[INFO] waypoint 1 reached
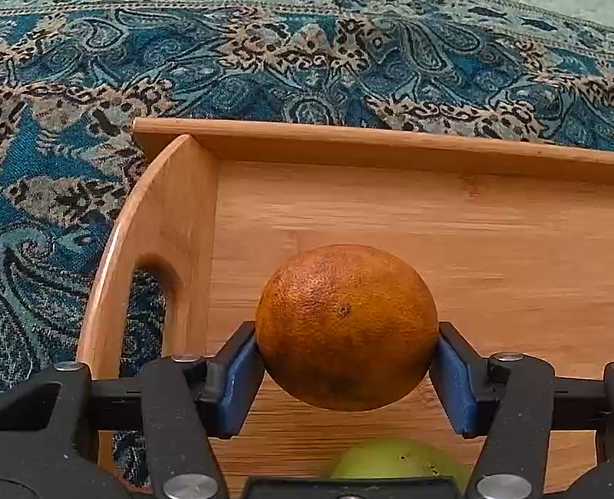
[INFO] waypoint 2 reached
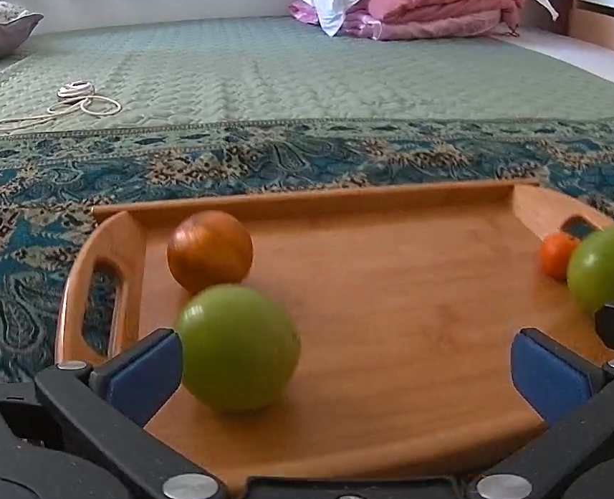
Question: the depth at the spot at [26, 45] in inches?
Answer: ~49.8 in

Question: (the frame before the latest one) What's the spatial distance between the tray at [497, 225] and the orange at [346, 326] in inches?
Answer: ~6.0 in

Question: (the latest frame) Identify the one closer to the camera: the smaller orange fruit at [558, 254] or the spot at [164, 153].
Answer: the smaller orange fruit at [558, 254]

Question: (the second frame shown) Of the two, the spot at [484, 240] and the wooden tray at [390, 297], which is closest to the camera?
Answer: the wooden tray at [390, 297]

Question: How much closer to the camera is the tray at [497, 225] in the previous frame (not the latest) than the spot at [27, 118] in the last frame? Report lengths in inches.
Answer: 16.7 in

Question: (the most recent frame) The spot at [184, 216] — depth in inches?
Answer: ~15.4 in

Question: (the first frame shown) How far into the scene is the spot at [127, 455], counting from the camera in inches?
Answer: ~5.6 in

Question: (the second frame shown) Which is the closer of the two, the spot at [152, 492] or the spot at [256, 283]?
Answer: the spot at [152, 492]

